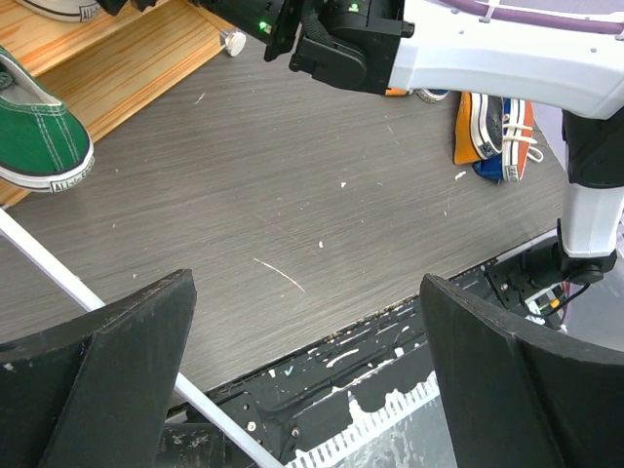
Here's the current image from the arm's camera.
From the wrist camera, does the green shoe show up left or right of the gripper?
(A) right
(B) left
(B) left
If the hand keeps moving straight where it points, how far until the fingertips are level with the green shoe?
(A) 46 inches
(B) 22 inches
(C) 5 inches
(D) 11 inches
(C) 5 inches
